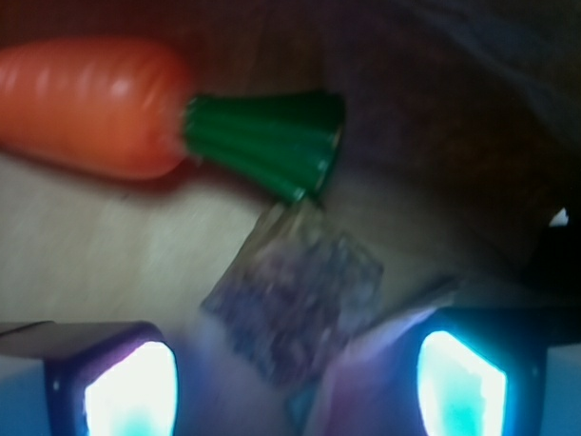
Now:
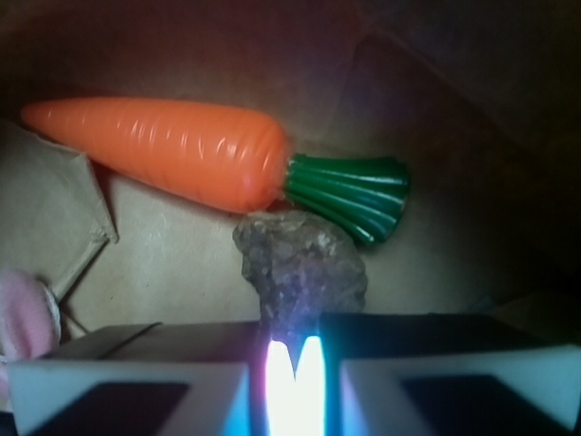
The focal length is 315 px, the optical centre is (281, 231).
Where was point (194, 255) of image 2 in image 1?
[76, 246]
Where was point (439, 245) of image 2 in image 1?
[376, 232]
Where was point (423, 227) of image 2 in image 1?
[358, 211]
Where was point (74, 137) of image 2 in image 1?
out of view
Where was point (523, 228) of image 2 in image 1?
[468, 213]
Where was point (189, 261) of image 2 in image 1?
[70, 254]
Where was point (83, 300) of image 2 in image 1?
out of view
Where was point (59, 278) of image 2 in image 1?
out of view
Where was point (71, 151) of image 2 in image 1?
out of view
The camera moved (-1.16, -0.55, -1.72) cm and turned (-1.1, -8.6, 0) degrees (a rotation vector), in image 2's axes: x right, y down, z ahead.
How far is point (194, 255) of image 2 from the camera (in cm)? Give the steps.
In image 1: (76, 246)
Lens distortion: too large to triangulate
Depth ≈ 10.1 cm
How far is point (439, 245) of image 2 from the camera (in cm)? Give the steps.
In image 1: (376, 232)
Lens distortion: small
Without the rotation = (376, 232) rotated by (1.1, 8.6, 0) degrees = (430, 226)
Shift in y = 226 − 245 = -19 px
Pixels from centre = 226 − 231 = -5 px
Depth = (focal length × move down − pixels from centre × move ahead) ÷ shift = (315 × (-0.55) − (-5) × (-1.72)) ÷ (-19) = (-173.25 − 8.6) ÷ (-19) = -181.85 ÷ (-19) = 9.6 cm
